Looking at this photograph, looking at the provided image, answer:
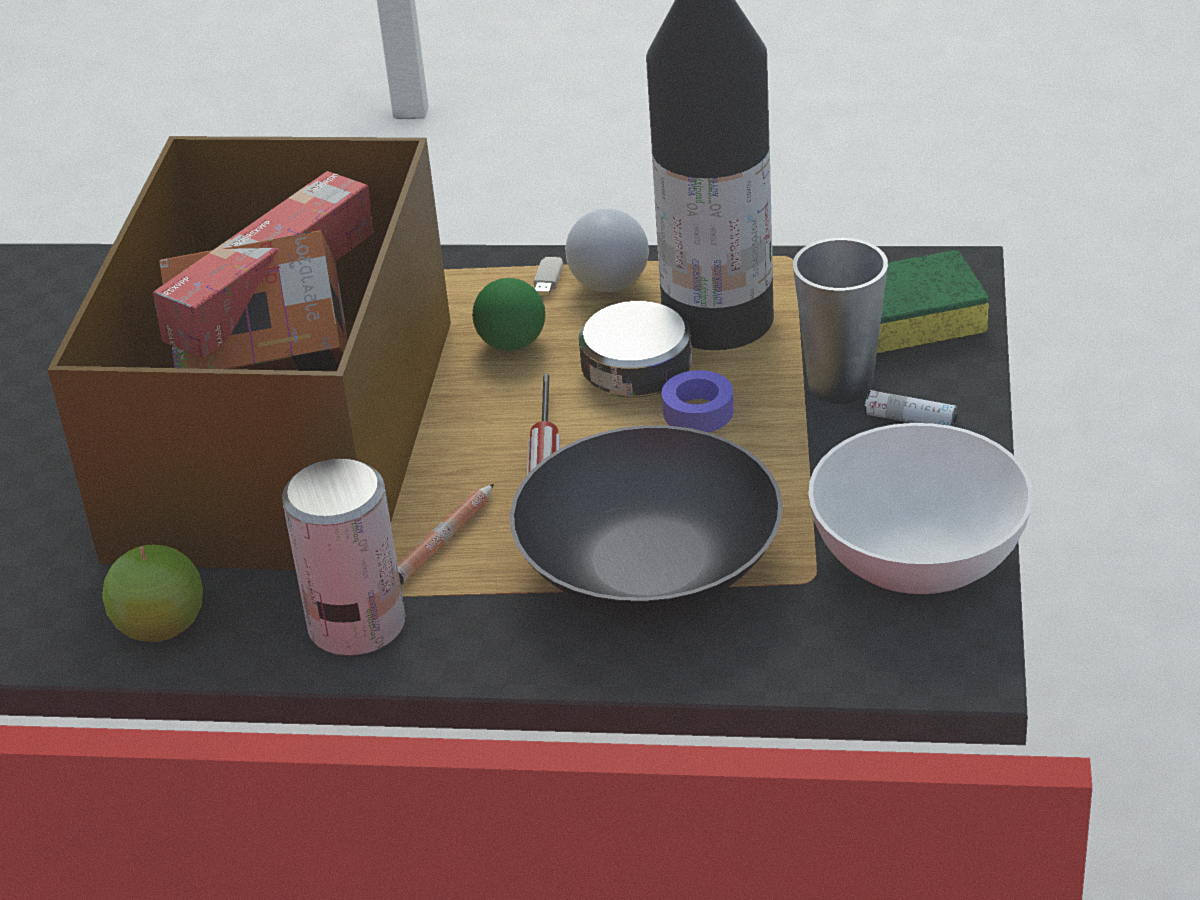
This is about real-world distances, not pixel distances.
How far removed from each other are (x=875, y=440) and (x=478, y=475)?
29.2cm

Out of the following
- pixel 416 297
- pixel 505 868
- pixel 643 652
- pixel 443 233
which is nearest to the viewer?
pixel 505 868

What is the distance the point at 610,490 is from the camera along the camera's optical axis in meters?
1.632

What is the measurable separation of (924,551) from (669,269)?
0.322 metres

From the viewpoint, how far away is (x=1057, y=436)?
103.65 inches

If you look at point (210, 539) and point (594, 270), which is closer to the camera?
point (210, 539)

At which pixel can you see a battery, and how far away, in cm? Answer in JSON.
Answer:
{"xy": [909, 409], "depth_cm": 168.4}

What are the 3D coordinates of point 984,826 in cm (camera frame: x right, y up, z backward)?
(18.8, -18.4, -112.8)

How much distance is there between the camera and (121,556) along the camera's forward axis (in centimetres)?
155.0

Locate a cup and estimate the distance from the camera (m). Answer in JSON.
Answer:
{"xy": [840, 315], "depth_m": 1.661}

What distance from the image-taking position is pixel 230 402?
1524 millimetres

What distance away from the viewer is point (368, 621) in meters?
1.517

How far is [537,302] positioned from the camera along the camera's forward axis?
1.775 meters

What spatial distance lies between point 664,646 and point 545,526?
131 millimetres

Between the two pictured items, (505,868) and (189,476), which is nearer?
(505,868)

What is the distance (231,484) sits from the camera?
5.147 ft

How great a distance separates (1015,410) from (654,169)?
1.066 meters

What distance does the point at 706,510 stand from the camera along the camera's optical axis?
1.617 m

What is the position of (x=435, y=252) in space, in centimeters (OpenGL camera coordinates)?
(-12.6, 15.1, -177.1)
